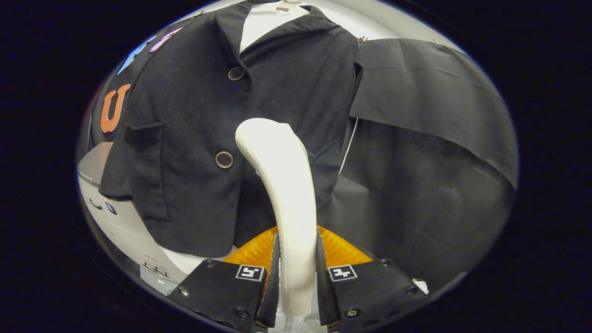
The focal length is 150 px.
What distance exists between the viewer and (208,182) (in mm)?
164

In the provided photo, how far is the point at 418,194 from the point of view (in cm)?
46.7

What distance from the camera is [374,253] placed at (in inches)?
24.91

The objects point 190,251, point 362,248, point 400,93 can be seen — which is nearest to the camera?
point 190,251

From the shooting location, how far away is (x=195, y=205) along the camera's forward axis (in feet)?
0.53

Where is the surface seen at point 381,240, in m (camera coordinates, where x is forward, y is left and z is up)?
(0.616, -0.435, -0.437)

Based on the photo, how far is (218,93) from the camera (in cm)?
13.7

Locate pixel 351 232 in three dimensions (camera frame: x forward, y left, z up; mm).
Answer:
(800, -314, -452)

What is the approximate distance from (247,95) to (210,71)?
69 mm

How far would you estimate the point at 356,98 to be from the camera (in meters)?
0.68

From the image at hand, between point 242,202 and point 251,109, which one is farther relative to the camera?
point 242,202

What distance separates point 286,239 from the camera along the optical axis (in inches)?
4.20

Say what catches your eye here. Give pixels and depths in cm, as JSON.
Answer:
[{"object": "white steamer", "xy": [282, 185], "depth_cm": 11.8}, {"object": "dark jacket", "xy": [231, 124], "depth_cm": 15.8}]

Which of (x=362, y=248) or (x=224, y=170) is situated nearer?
(x=224, y=170)

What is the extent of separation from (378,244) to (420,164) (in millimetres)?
527

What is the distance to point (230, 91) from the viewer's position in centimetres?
14.3

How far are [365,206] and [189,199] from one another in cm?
80.3

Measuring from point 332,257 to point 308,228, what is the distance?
3.5 centimetres
